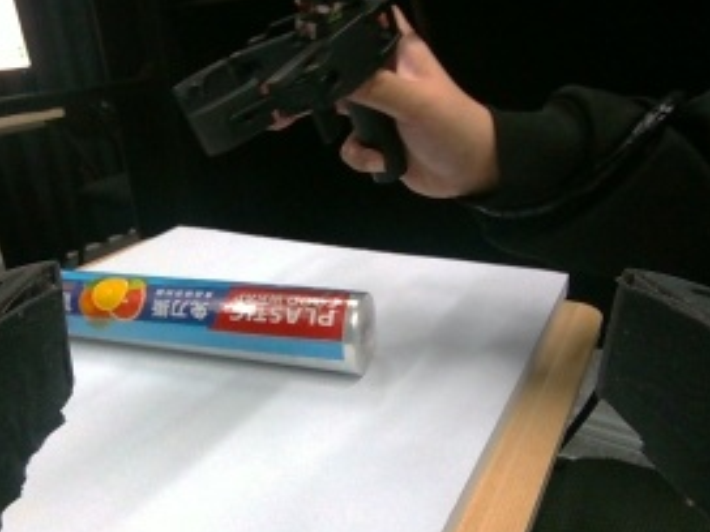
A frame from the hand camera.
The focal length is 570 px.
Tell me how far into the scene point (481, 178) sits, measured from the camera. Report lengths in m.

0.362 m

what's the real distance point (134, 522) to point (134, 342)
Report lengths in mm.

193 mm

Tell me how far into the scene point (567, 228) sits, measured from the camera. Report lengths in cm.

36.4 cm

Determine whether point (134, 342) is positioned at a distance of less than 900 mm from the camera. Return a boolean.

true

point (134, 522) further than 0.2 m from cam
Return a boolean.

true

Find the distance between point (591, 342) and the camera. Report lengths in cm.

46.7 cm

